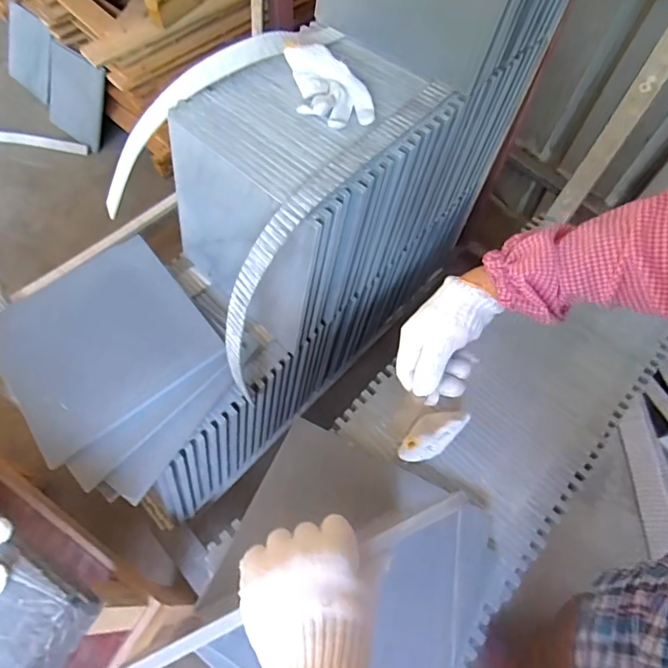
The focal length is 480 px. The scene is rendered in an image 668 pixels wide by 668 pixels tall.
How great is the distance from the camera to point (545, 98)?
1340 millimetres

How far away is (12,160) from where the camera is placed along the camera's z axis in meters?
1.720

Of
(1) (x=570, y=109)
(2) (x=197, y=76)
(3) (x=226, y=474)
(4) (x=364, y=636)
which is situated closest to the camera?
(4) (x=364, y=636)

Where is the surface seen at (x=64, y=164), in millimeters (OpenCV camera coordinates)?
(-1049, -659, 1738)

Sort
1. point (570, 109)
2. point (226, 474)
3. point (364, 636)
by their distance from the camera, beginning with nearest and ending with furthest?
point (364, 636)
point (226, 474)
point (570, 109)

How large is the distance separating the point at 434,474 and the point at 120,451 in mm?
460

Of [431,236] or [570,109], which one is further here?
[570,109]

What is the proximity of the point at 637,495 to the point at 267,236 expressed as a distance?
1138 mm

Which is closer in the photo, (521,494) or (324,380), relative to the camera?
(521,494)

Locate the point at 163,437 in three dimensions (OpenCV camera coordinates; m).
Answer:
(-0.263, 0.155, 0.744)

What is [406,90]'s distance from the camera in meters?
0.714

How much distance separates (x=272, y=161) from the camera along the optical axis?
25.18 inches

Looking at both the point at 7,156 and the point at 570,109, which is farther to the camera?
the point at 7,156

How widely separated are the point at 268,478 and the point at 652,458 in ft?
3.325

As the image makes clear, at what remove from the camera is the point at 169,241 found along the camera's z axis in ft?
4.612

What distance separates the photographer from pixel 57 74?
1722mm

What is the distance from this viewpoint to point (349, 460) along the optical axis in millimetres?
747

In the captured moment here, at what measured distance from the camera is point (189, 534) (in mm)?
983

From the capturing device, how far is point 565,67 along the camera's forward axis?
4.022 feet

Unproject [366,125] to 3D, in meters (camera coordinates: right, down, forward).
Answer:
(0.045, -0.302, 0.672)

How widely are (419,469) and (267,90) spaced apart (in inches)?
24.52

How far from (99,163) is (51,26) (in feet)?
1.672

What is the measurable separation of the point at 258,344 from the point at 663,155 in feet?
3.779
